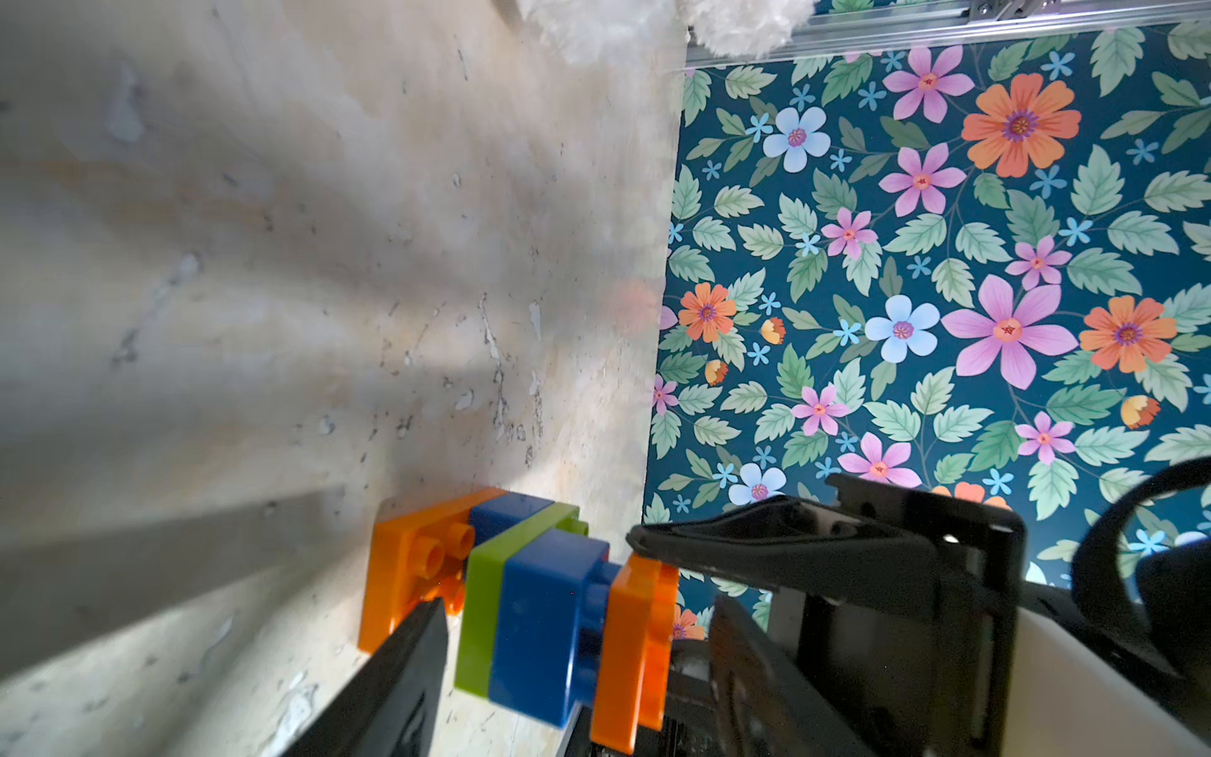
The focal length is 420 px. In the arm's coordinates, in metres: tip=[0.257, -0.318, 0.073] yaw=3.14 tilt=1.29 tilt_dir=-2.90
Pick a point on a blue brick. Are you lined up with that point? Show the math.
Blue brick: pixel (511, 508)
Where the gripper would land if lowered vertically: (555, 613)
Gap right in the picture ≈ 0.038 m (measured in the arm's xy plane; from this camera angle, the point appears left of the landing spot)
Gap up in the picture ≈ 0.000 m
Picture right, in the arm's axes = (cos(yaw), sin(yaw)) = (cos(3.14), sin(3.14)) = (-1.000, 0.002)
Picture up, in the arm's axes = (-sin(yaw), cos(yaw)) = (-0.002, -1.000)
Move = gap right × picture right + gap up × picture up = 0.038 × (-1.000, 0.002) + 0.000 × (-0.002, -1.000) = (-0.038, 0.000) m
Goal = tip + move = (0.257, -0.318) + (-0.038, 0.000) = (0.219, -0.318) m
Length of the move = √((-0.038)² + 0.000²) = 0.038 m
Lined up (within 0.02 m)? 0.038 ≥ 0.02, so no
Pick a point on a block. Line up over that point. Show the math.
Block: pixel (561, 574)
Where the gripper would land if lowered vertically: (555, 613)
Gap right in the picture ≈ 0.003 m
Gap up in the picture ≈ 0.008 m
Picture right, in the arm's axes = (cos(yaw), sin(yaw)) = (cos(3.14), sin(3.14)) = (-1.000, 0.002)
Picture up, in the arm's axes = (-sin(yaw), cos(yaw)) = (-0.002, -1.000)
Move = gap right × picture right + gap up × picture up = 0.003 × (-1.000, 0.002) + 0.008 × (-0.002, -1.000) = (-0.003, -0.008) m
Goal = tip + move = (0.257, -0.318) + (-0.003, -0.008) = (0.254, -0.326) m
Length of the move = √((-0.003)² + (-0.008)²) = 0.009 m
Lined up to begin with (within 0.02 m)? 0.009 < 0.02, so yes
